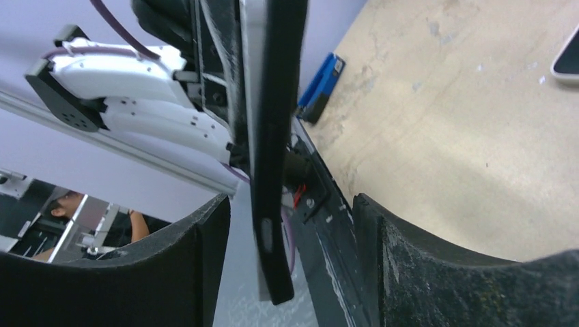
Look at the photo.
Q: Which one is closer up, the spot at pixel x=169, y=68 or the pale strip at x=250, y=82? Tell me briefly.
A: the pale strip at x=250, y=82
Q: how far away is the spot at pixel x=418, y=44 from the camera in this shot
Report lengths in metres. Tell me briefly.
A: Approximately 0.430 m.
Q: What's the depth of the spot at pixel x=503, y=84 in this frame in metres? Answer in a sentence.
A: That's 0.290 m.
